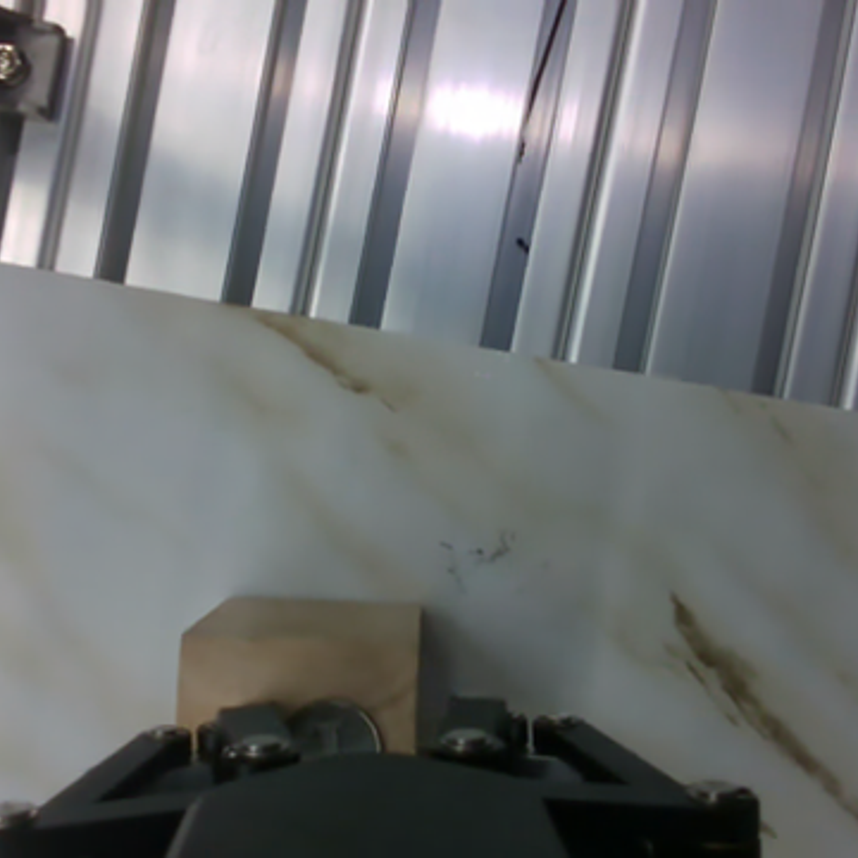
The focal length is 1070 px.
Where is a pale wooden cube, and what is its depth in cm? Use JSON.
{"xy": [289, 654], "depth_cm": 26.2}
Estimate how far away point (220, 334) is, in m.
0.326
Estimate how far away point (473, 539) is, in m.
0.319
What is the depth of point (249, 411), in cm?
32.5
